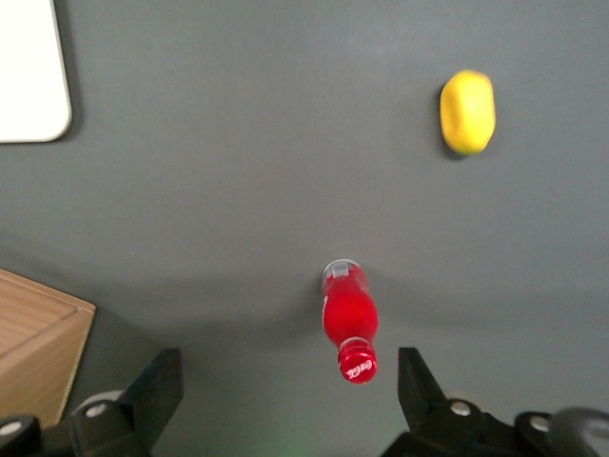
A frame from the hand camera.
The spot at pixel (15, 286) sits 16.4 inches from the camera.
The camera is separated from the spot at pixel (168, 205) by 16.5 inches.
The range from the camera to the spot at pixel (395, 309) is 17.5 inches.
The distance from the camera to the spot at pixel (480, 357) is 18.1 inches.
